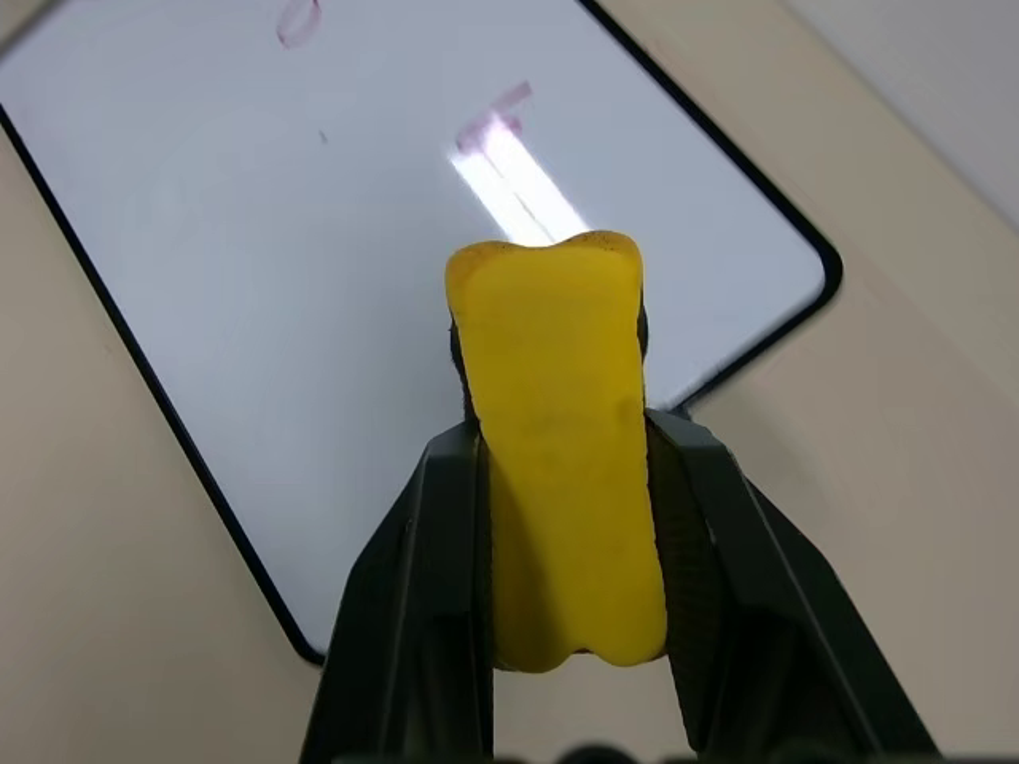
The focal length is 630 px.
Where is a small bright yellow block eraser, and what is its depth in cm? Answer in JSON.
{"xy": [543, 314], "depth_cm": 9.1}
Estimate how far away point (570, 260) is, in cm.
9.2
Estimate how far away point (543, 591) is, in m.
0.081
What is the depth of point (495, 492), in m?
0.085
